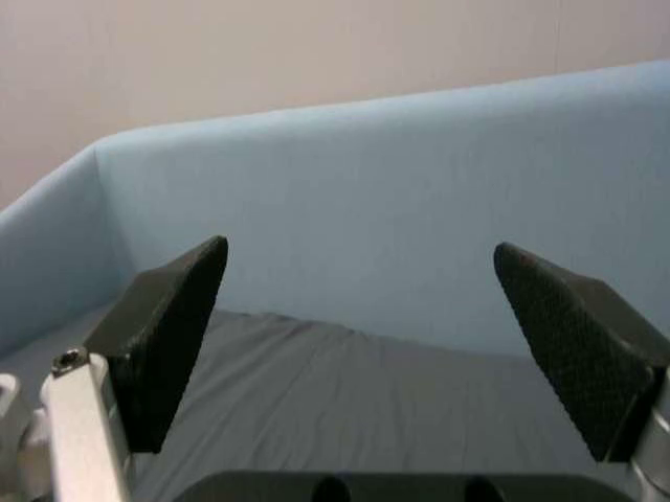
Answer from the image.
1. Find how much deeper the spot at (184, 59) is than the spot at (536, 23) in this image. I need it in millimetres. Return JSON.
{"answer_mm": 269}
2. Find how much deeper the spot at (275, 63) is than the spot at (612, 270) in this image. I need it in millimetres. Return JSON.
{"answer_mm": 274}
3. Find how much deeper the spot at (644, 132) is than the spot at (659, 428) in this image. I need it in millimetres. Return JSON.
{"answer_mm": 420}
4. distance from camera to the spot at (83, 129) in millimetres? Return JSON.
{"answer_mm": 1074}
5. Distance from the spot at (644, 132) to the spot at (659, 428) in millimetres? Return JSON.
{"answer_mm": 595}
